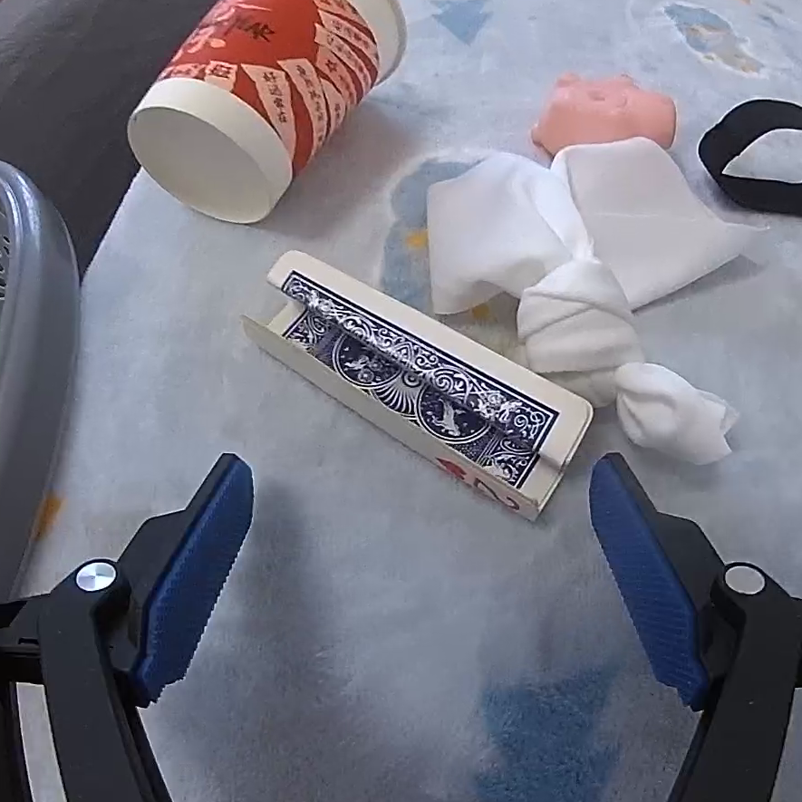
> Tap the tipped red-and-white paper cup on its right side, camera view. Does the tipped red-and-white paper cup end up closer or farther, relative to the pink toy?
farther
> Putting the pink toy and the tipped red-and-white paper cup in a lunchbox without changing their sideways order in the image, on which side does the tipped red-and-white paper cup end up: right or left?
left
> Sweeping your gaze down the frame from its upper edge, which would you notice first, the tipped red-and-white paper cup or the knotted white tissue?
the tipped red-and-white paper cup
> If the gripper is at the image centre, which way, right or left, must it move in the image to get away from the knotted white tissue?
left
